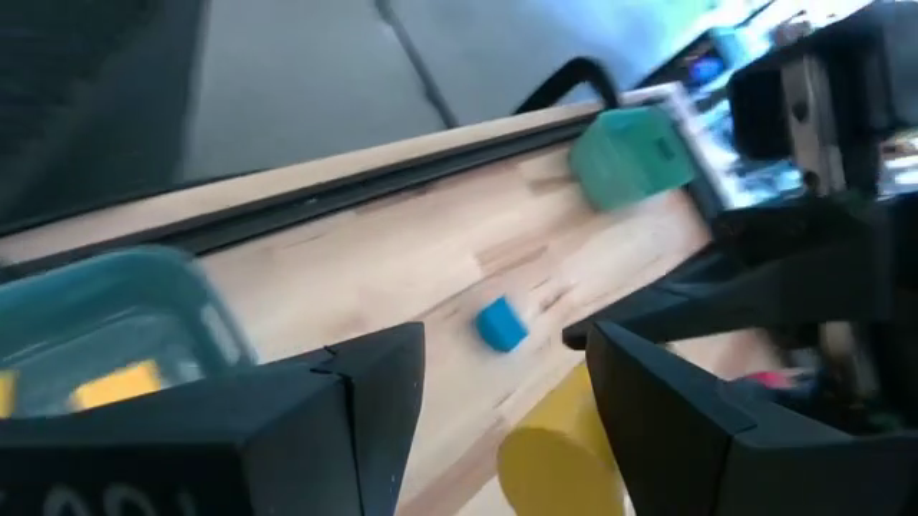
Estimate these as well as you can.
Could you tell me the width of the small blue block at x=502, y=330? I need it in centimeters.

3 cm

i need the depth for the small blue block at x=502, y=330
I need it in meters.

0.37 m

